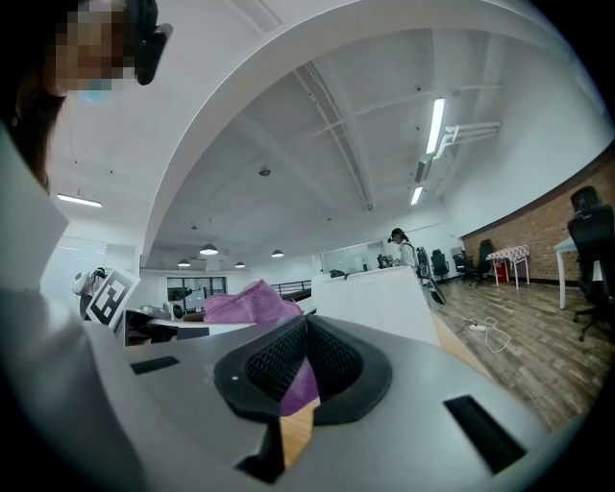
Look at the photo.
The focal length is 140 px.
how far away is the point at [389, 197] from the camera in this shot
A rough figure will do. Don't use digits.

five hundred eight centimetres

When you look at this picture and think about how far things are from the camera, which would you say is nearer, the point at [369, 209] or the point at [291, 128]?

the point at [291, 128]

Give me the depth of the point at [358, 213]. A rough figure will do. Don't use digits.

six hundred seven centimetres

the point at [299, 196] vs the point at [260, 223], which is further away

the point at [260, 223]

Could you work out the distance between the point at [299, 196] and the point at [291, 128]? A rough figure will do. Don't use digits.

two hundred thirty-three centimetres

Estimate the true distance between the point at [172, 220] and the point at [389, 197]. A rough figure will do. Don't use digits.

eight hundred fourteen centimetres

